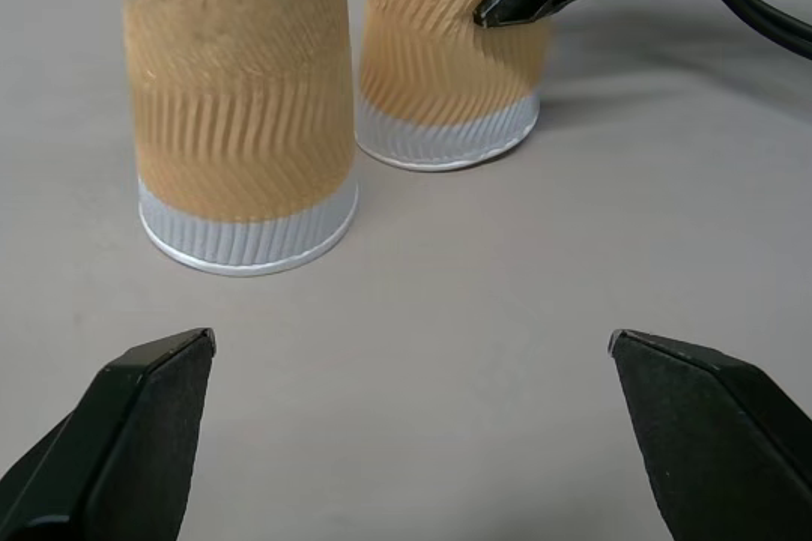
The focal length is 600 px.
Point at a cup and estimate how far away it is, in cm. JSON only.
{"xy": [235, 33], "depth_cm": 14.1}
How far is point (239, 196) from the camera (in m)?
0.170
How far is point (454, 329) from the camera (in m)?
0.182
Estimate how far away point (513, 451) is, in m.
0.154
